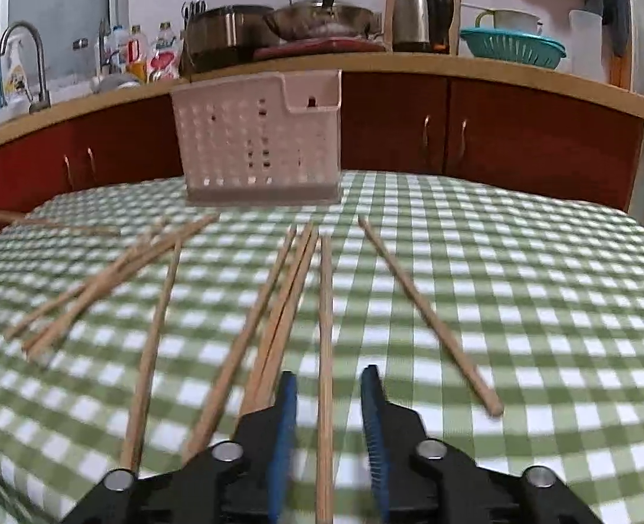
Prompt: Given the perforated white utensil holder near (259,140) and the tight group near (275,328), return the one closer to the camera.
Response: The tight group

Prompt: Given the single chopstick near (324,320) and pixel (599,465), return the one closer to the camera.
Response: Pixel (599,465)

Prompt: Given pixel (505,241) and pixel (460,502), return the one closer to the camera.
Response: Pixel (460,502)

Prompt: Given pixel (611,440) and pixel (229,102), return the one closer to the camera.
Response: Pixel (611,440)

Prompt: Given pixel (444,275) and pixel (479,390), return the one closer to the camera.
Response: Pixel (479,390)

